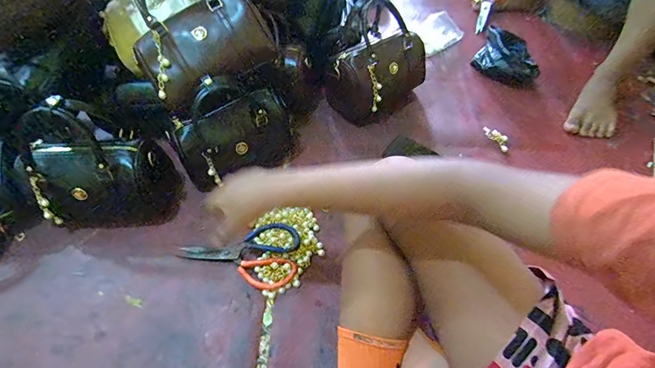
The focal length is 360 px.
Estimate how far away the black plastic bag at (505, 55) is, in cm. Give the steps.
Endpoints: (480, 48), (538, 76)
Actual size: about 17.0 cm
Size in the image = sqrt((538 - 480)^2 + (76 - 48)^2) = 64 px
Depth = focal length * actual size / size in the image = 360 * 17.0 / 64 = 95.6 cm
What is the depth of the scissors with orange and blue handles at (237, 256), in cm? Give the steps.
Endpoints: (180, 257), (293, 227)
Actual size: about 20.9 cm
Size in the image = sqrt((293 - 180)^2 + (257 - 227)^2) = 117 px
Depth = focal length * actual size / size in the image = 360 * 20.9 / 117 = 64.3 cm
